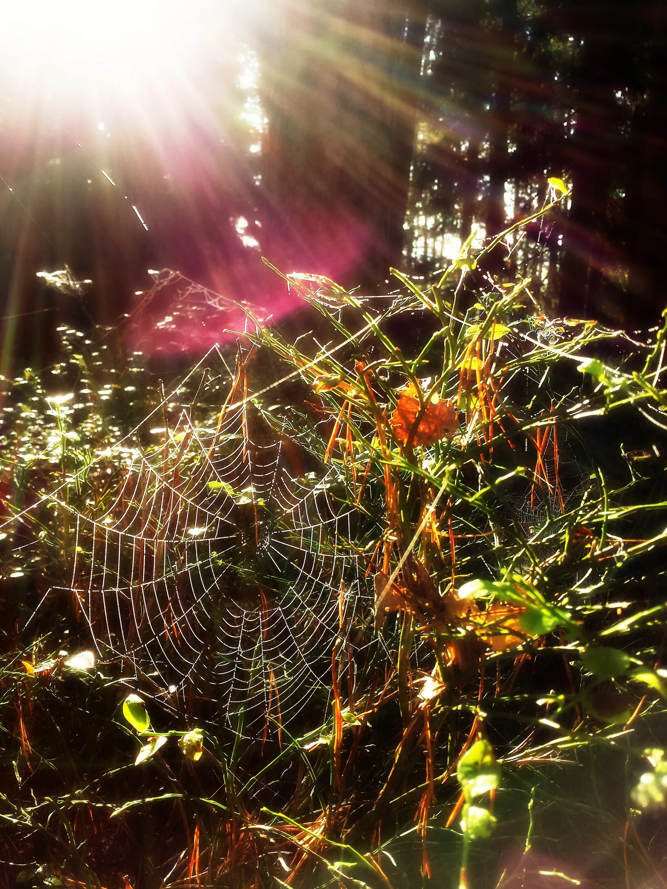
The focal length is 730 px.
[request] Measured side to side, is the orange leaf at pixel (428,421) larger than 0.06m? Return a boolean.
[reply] False
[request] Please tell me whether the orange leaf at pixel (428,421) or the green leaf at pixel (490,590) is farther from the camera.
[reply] orange leaf
